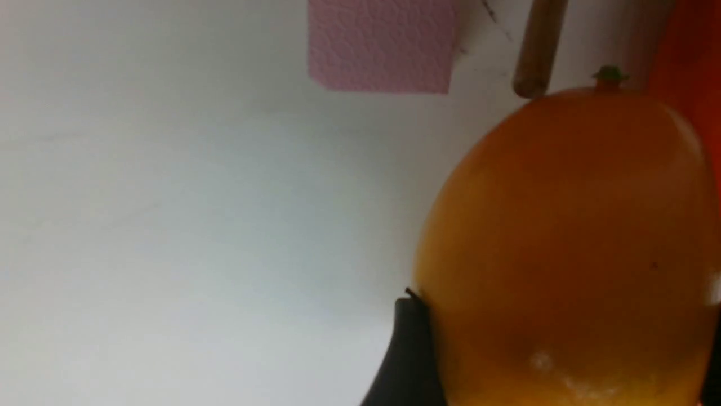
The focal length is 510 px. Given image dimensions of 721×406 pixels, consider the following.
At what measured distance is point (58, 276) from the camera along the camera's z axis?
185 millimetres

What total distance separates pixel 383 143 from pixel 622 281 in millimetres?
96

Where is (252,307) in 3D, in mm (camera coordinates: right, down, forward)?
(-40, 36, 186)

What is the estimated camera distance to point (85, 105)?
168 millimetres

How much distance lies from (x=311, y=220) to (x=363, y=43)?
2.72 inches

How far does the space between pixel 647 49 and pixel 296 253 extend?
132mm

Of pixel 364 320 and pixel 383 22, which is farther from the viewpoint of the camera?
pixel 364 320

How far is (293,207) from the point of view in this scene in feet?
0.577

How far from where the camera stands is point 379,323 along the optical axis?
0.614 feet

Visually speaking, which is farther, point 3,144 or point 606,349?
point 3,144

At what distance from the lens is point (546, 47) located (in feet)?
0.398

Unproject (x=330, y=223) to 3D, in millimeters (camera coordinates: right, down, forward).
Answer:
(-11, 5, 177)

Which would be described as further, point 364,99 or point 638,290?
point 364,99

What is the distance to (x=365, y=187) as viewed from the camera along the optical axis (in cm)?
17.4

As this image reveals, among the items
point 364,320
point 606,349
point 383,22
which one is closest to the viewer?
point 606,349

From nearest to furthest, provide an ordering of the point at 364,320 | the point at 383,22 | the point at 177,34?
1. the point at 383,22
2. the point at 177,34
3. the point at 364,320

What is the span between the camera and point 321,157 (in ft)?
0.561

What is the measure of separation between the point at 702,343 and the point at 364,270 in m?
0.108

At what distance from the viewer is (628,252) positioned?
0.088 meters

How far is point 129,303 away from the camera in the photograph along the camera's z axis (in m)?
0.187

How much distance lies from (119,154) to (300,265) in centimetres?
7.2

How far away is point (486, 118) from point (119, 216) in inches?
5.11

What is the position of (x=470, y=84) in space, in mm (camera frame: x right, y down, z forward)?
(35, -40, 164)
